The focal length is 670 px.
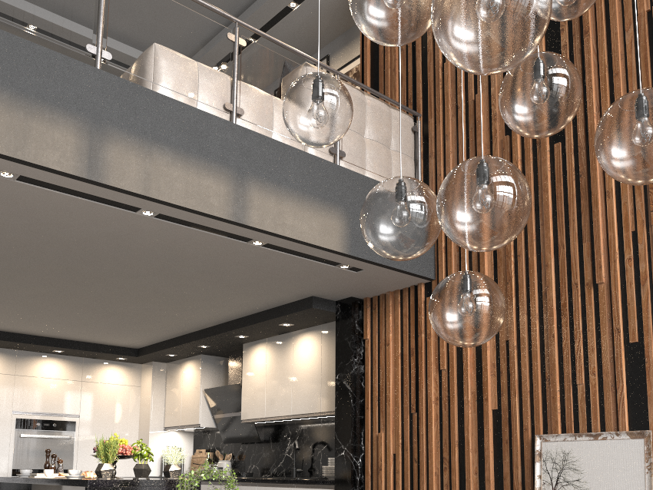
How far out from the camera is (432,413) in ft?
15.6

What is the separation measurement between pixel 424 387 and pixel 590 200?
5.64ft

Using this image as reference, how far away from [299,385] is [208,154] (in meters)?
2.83

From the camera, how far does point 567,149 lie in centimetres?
445

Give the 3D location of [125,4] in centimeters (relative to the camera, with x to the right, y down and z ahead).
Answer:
(-109, -128, 399)

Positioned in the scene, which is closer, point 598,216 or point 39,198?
point 39,198

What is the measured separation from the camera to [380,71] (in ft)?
20.0

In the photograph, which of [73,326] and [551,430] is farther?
[73,326]

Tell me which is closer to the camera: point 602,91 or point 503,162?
point 503,162

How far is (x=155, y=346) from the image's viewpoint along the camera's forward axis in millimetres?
7575

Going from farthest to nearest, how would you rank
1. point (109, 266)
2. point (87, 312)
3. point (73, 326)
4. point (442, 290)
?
point (73, 326) → point (87, 312) → point (109, 266) → point (442, 290)

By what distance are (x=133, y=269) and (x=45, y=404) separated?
3.55 meters

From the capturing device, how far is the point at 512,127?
82.3 inches

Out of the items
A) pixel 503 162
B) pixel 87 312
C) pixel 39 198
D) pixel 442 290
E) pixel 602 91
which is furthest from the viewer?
pixel 87 312

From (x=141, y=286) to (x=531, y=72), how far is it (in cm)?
396

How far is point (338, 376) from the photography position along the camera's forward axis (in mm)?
5453

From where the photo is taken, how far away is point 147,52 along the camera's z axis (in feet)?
13.1

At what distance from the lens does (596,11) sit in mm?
4536

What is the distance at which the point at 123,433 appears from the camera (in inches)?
314

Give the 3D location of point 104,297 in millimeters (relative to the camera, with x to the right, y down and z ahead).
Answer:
(-1857, 441, 5672)

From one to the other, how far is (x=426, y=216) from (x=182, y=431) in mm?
7024

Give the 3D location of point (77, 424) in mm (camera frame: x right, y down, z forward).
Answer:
(-2916, 2073, 7667)

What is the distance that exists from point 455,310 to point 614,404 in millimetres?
2296
